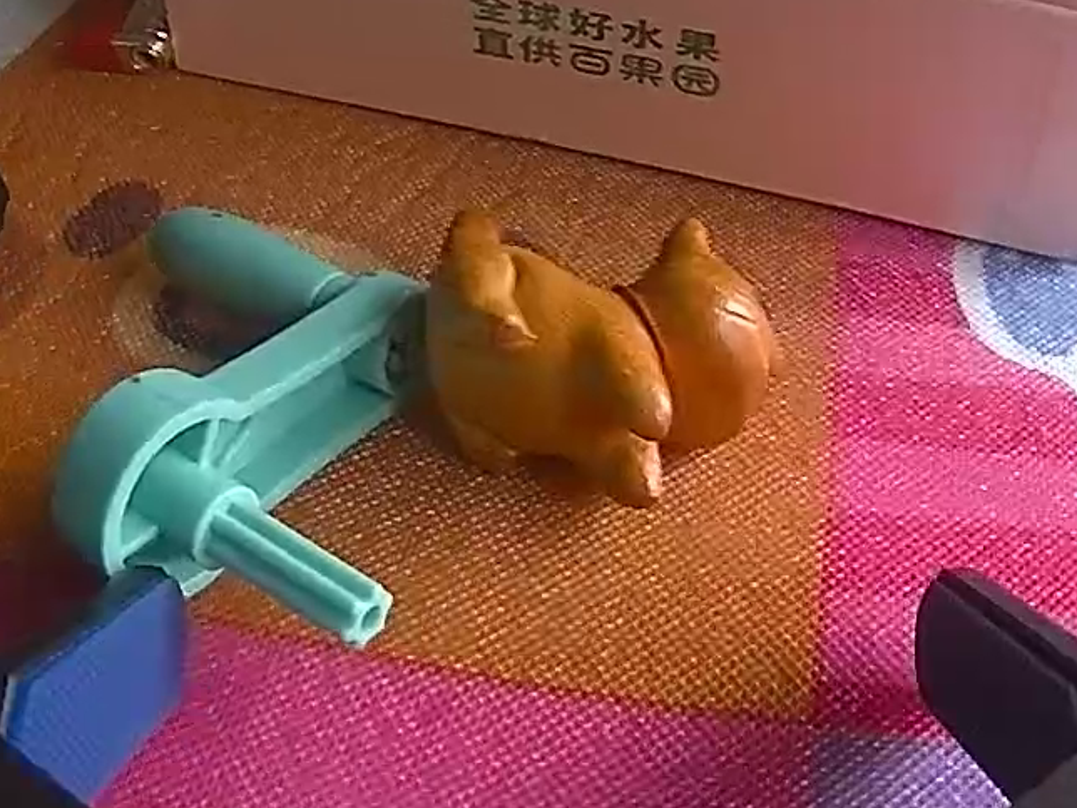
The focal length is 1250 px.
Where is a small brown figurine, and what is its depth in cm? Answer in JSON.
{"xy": [542, 360], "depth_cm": 16.0}
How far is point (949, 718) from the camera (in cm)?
12.2
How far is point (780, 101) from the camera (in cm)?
22.6
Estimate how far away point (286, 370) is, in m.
0.16
